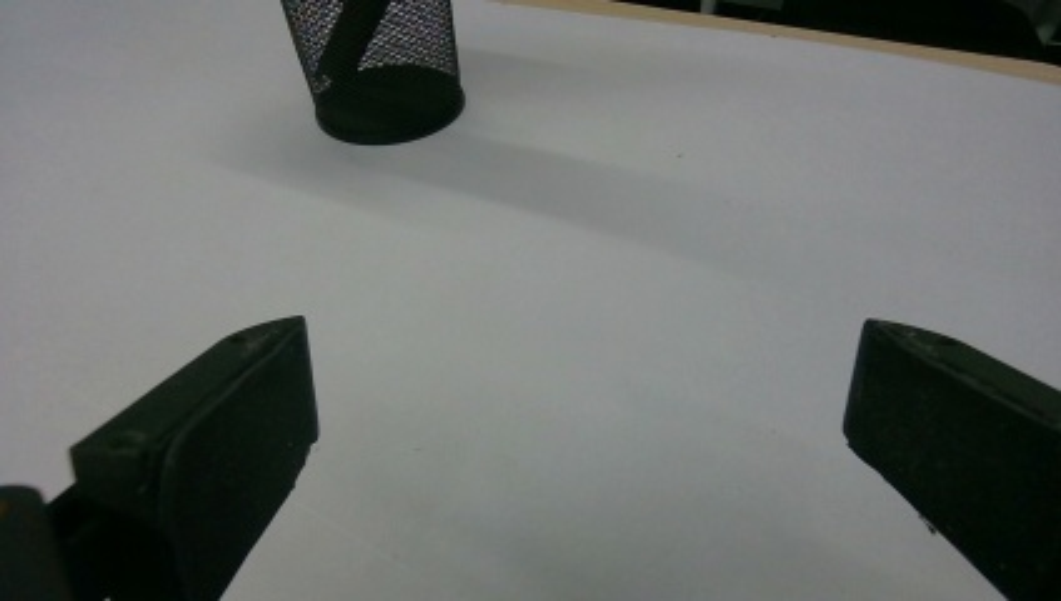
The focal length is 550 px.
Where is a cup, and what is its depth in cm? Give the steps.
Location: (376, 66)
Edge pixels: (304, 72), (459, 72)
Size in the image = 459 - 304 = 155 px
True size: about 7.7 cm
Depth = focal length * true size / size in the image = 550 * 7.7 / 155 = 27.3 cm
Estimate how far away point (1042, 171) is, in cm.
25.1
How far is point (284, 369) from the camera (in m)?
0.077
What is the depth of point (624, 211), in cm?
23.9
